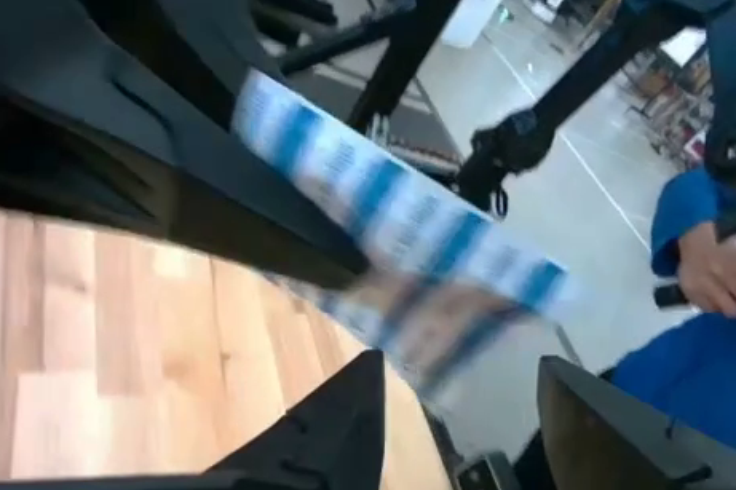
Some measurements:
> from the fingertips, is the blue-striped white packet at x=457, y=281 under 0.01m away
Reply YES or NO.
NO.
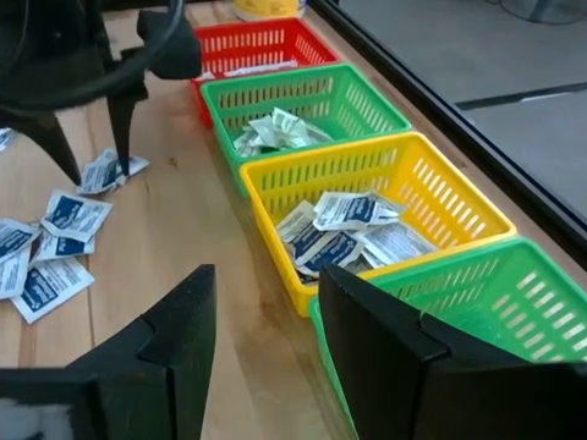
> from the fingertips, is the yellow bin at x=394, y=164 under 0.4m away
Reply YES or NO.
YES.
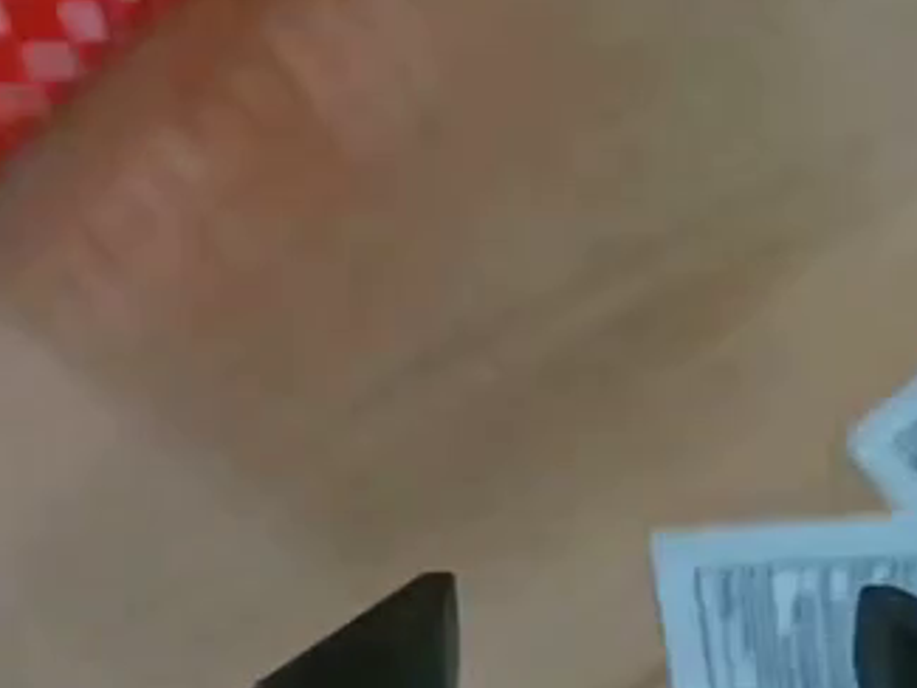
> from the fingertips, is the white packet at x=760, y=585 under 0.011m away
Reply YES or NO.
NO.
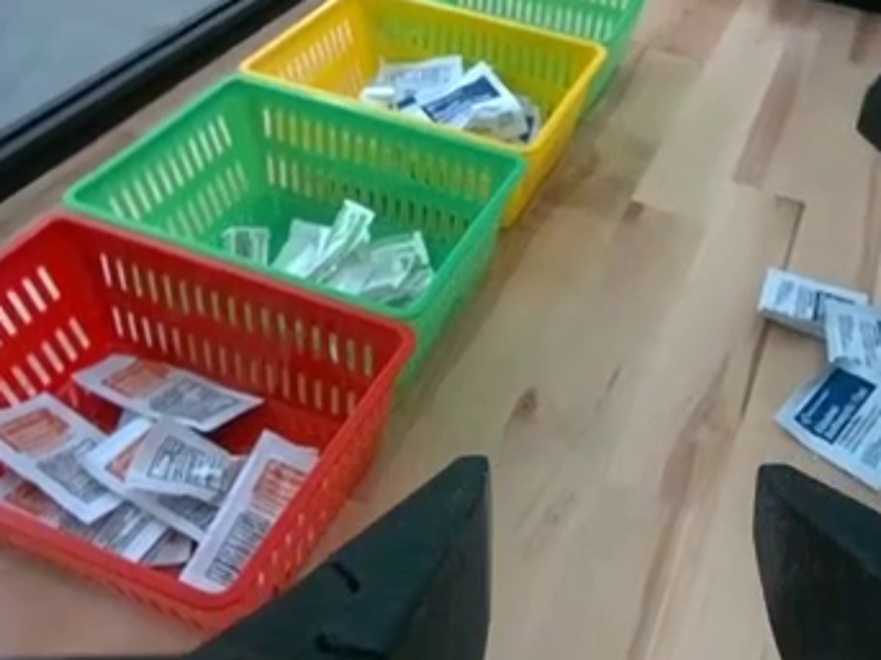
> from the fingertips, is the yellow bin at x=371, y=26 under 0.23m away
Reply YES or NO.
NO.
